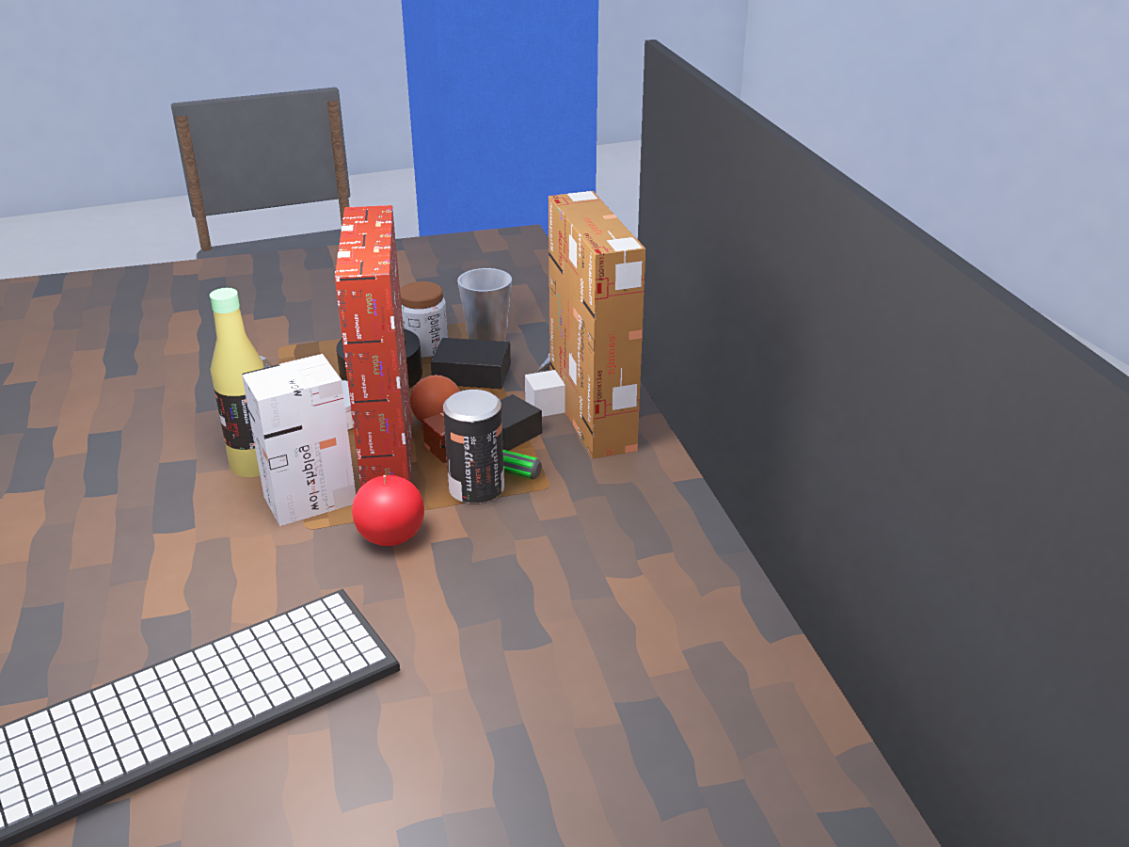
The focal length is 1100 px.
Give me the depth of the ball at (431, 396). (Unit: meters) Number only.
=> 1.39
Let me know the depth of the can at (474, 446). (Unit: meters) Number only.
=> 1.24
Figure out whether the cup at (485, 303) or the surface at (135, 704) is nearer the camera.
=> surface at (135, 704)
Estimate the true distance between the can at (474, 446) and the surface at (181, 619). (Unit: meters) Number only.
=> 0.36
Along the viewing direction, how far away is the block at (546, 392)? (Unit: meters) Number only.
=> 1.44
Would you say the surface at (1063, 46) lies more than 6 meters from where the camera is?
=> no
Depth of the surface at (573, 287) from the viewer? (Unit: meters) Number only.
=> 1.33
